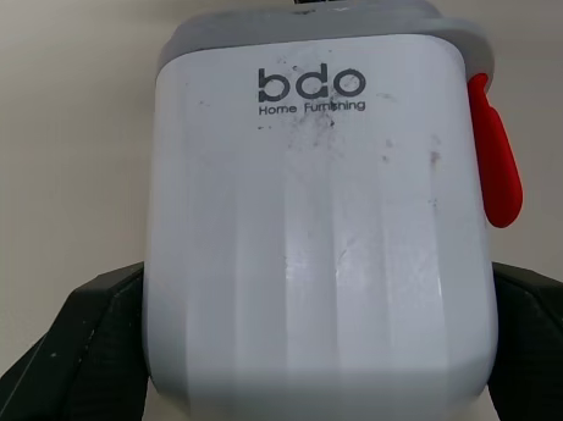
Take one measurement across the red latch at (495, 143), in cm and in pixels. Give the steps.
Real span ≈ 3.1 cm
Edges: (485, 74), (507, 225)
Span in pixels = √((507 − 485)² + (225 − 74)²) = 153 px
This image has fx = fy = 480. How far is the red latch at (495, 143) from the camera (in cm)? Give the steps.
Distance from the camera = focal length × real span ÷ span in pixels = 480 × 3.1 ÷ 153 = 9.7 cm
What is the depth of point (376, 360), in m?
0.068
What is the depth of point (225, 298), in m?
0.071
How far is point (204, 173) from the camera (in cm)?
7.9
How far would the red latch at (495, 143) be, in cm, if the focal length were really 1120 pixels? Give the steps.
Distance from the camera = focal length × real span ÷ span in pixels = 1120 × 3.1 ÷ 153 = 22.7 cm
